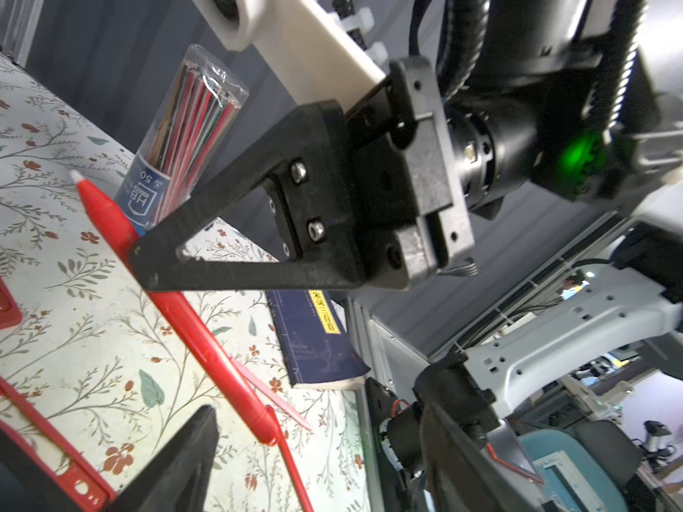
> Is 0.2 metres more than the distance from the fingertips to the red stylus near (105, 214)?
yes
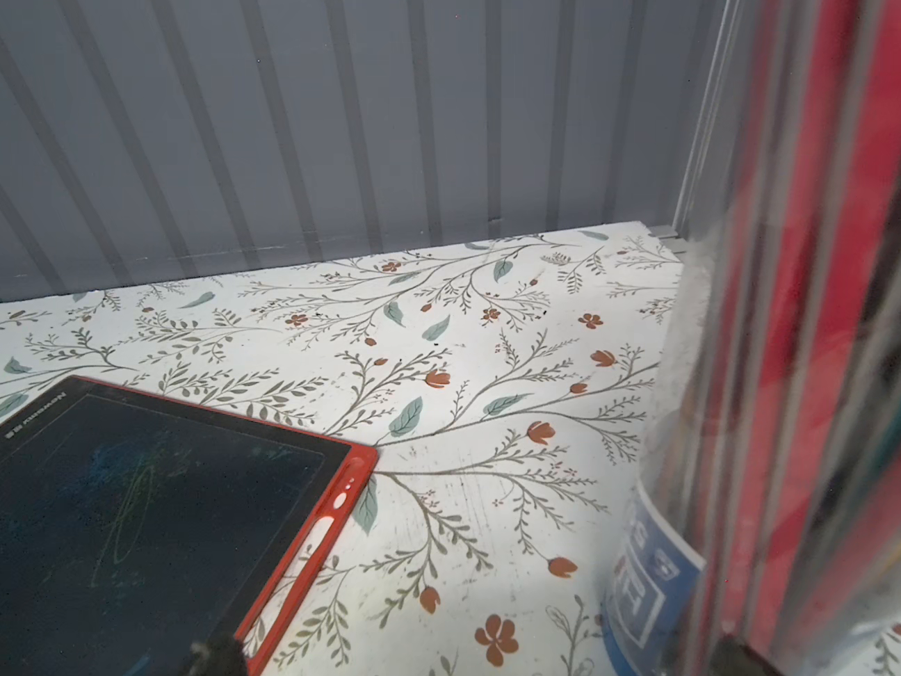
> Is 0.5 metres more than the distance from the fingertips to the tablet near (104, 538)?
yes
